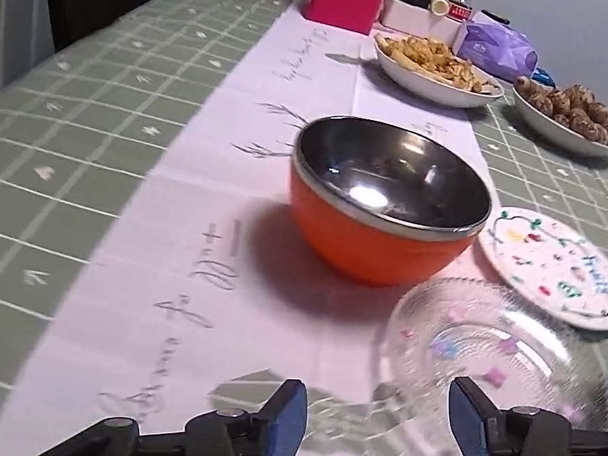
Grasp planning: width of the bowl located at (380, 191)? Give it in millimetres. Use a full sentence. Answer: Side to side, the width of the bowl located at (380, 191) is about 108 millimetres.
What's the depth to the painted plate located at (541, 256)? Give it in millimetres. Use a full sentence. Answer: Along the camera's viewing axis, the painted plate located at (541, 256) is 414 millimetres out.
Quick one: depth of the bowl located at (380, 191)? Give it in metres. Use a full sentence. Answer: The bowl located at (380, 191) has a depth from the camera of 0.342 metres.
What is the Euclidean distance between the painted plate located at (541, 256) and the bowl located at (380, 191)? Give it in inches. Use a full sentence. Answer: In the real scene, the painted plate located at (541, 256) and the bowl located at (380, 191) are separated by 6.2 inches, point to point.
